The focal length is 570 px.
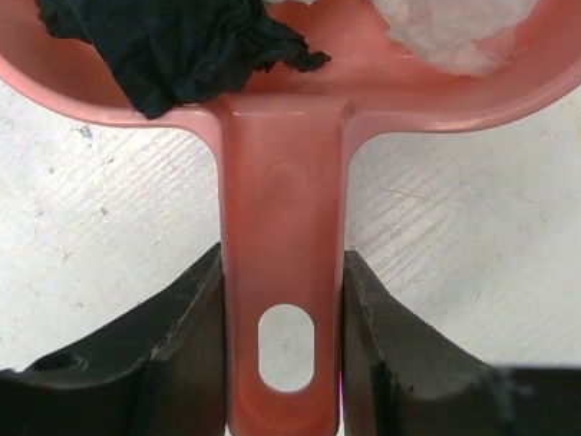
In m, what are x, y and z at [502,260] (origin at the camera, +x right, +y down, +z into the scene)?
(0.083, 0.016, 0.217)

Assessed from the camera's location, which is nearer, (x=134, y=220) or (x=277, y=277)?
(x=277, y=277)

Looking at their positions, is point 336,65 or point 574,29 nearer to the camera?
point 574,29

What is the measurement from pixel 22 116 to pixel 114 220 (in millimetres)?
51

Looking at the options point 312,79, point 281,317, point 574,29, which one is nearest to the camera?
point 574,29

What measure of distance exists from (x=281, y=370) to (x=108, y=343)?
0.155 meters

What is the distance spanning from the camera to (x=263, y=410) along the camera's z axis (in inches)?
5.09

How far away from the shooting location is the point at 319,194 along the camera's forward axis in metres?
0.119

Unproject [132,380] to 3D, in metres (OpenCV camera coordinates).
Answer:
(-0.018, 0.018, 0.065)

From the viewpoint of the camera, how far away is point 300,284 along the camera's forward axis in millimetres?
125

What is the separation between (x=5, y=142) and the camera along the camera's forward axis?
0.215 m

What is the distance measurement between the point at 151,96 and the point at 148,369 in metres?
0.050

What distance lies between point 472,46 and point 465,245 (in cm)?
11.7

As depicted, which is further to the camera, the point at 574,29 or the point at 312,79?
the point at 312,79

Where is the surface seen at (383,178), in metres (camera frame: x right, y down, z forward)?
(0.035, -0.015, 0.213)

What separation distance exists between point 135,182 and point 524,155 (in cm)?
14.8

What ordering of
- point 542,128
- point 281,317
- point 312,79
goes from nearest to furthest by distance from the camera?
point 312,79 < point 542,128 < point 281,317

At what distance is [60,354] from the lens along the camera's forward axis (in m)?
0.080

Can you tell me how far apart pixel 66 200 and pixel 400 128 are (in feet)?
0.499

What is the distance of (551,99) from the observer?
4.19 inches

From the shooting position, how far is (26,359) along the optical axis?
23.4 cm

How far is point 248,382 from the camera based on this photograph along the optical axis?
0.130m

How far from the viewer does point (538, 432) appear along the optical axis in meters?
0.032
